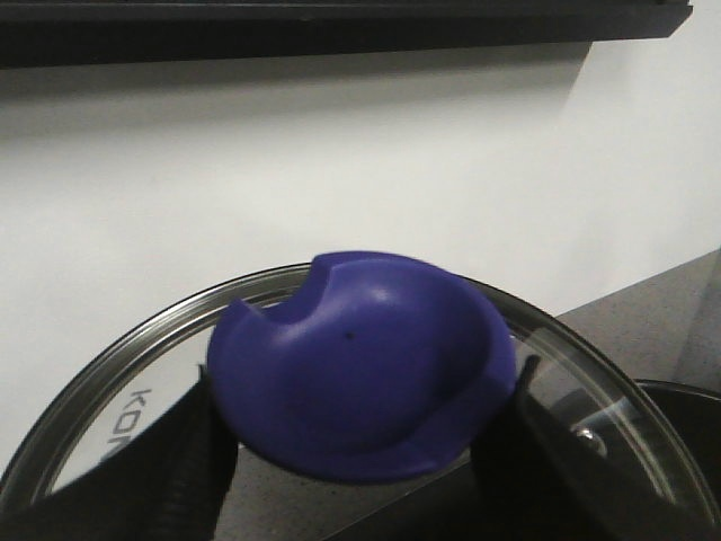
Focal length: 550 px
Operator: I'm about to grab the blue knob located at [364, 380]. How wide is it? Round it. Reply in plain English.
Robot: The span of the blue knob located at [364, 380] from edge to edge is 6cm.
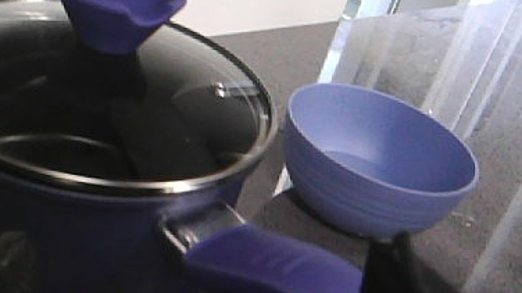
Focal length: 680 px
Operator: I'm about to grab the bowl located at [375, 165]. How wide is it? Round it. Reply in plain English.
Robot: The span of the bowl located at [375, 165] from edge to edge is 13cm.
